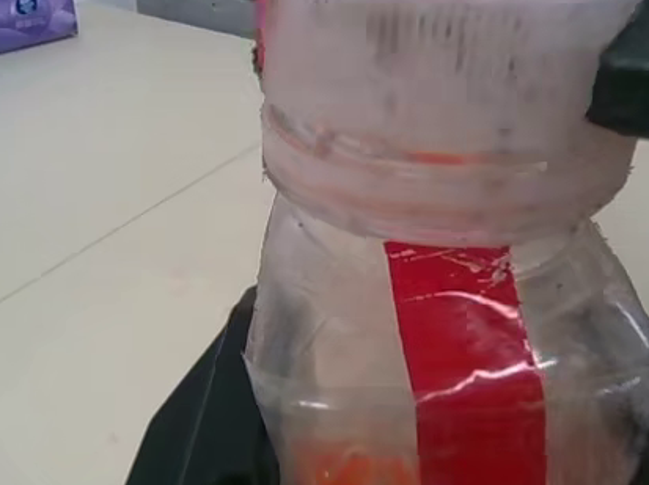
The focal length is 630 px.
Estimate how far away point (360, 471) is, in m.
0.059
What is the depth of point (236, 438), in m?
0.060
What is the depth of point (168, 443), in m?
0.061
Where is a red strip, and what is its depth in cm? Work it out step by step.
Location: (476, 379)
Edge pixels: (417, 428), (544, 414)
Span in pixels = sqrt((544 - 417)**2 + (428 - 414)**2) = 128 px
Actual span ~ 1.1 cm
Distance from the camera = focal length * actual span / span in pixels = 630 * 1.1 / 128 = 5.4 cm
